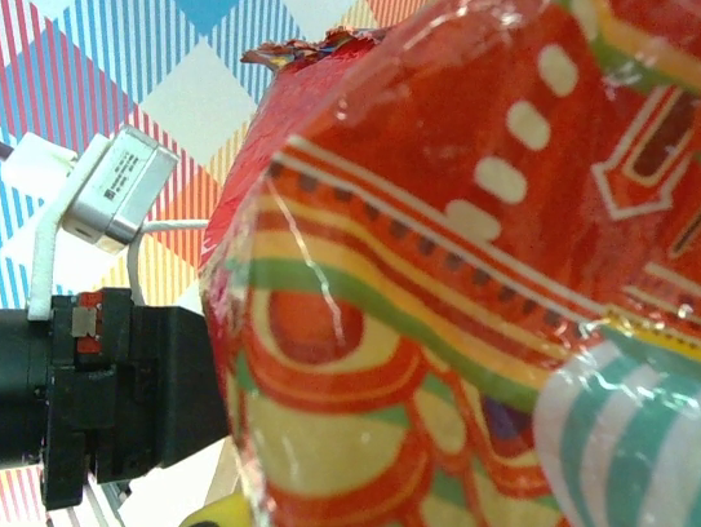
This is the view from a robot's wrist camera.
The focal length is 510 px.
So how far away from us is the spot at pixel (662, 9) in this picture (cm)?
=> roughly 6.4 cm
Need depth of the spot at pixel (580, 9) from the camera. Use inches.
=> roughly 2.5 in
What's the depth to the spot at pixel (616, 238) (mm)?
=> roughly 69 mm
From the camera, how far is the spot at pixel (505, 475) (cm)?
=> roughly 6.0 cm
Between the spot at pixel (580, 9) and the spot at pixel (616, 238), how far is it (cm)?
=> roughly 3.0 cm
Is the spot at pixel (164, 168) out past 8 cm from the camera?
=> yes
